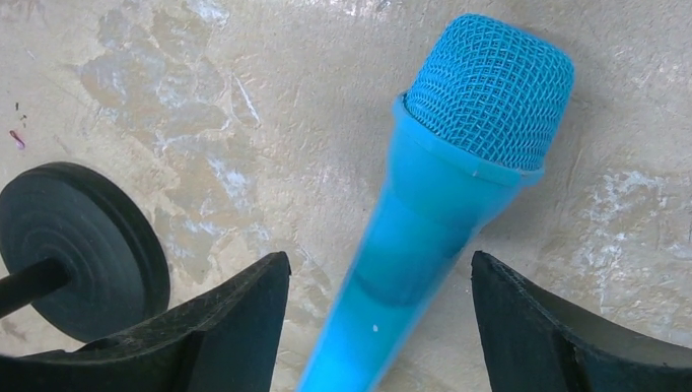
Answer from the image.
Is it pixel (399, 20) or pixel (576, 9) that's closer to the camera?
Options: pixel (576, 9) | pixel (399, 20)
pixel (576, 9)

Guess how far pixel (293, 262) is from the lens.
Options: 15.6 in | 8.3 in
8.3 in

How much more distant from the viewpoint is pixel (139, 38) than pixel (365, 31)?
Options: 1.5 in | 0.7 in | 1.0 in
1.5 in

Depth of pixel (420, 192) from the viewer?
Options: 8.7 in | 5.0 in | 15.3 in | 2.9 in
5.0 in

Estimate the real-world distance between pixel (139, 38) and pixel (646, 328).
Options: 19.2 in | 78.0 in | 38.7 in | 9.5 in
9.5 in

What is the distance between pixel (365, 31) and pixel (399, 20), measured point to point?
0.5 in

